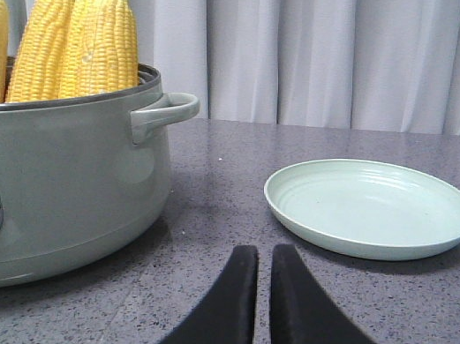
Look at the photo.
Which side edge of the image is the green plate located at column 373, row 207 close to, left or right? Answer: right
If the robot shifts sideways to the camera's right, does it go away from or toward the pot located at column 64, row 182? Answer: away from
